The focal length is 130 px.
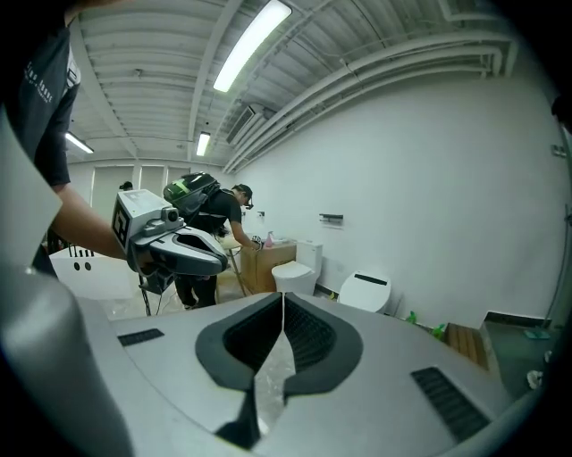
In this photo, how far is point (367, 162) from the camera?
1312 millimetres

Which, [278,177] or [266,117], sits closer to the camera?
[266,117]

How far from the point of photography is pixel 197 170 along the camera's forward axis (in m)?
4.301

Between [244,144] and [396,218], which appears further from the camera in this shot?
[244,144]

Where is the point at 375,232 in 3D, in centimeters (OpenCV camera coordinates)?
(100.0, 7.0, 129.3)

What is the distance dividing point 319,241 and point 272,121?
210.4cm

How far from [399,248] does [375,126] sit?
4.535 feet

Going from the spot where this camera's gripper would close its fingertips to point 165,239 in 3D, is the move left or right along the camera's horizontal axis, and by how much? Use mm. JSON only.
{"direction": "left", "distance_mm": 153}

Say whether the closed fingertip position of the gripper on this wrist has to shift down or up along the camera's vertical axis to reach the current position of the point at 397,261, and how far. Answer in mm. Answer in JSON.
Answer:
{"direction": "down", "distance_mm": 310}

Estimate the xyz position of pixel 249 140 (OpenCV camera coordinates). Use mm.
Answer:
(-727, -1861, 2602)

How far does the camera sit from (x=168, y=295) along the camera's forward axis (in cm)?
141.8

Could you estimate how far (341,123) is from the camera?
1.503 meters

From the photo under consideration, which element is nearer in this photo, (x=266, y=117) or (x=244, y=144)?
(x=266, y=117)

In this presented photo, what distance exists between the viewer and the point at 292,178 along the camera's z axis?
93.18 inches

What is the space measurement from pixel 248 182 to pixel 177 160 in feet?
9.098

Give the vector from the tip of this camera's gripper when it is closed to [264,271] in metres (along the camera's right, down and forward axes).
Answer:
(-0.239, 0.534, 1.564)

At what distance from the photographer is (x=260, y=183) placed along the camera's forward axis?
3369mm

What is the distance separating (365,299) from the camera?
2.983 ft

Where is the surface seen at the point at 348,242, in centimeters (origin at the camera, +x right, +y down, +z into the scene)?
(80.0, 20.1, 156.6)

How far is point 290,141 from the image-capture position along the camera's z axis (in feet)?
7.844

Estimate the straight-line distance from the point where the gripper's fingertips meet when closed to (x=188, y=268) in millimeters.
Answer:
112

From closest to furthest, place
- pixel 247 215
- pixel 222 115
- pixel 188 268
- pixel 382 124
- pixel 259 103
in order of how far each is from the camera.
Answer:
pixel 188 268 → pixel 382 124 → pixel 259 103 → pixel 222 115 → pixel 247 215

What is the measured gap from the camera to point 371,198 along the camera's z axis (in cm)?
132.0

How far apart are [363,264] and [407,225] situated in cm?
64.9

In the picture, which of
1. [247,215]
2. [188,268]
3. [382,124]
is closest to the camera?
[188,268]

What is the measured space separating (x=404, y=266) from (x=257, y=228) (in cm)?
310.7

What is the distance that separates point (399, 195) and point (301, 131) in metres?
1.925
